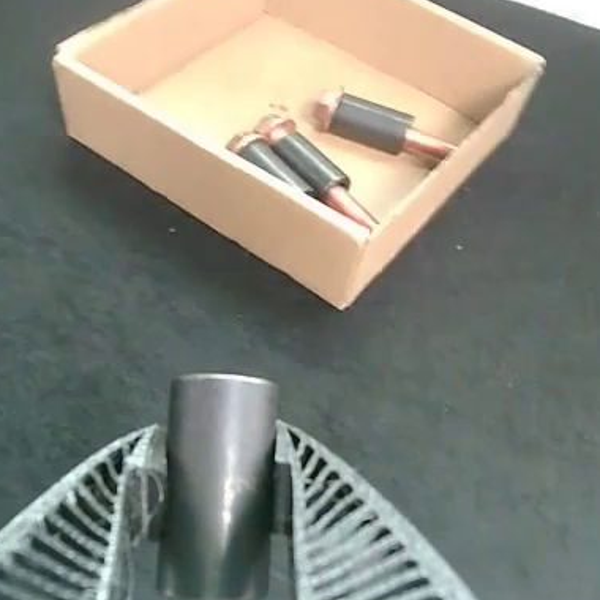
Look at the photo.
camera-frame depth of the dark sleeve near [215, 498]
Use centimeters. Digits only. 12.1
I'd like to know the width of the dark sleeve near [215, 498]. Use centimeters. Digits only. 1.9
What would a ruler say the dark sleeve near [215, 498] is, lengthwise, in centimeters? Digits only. 3.7
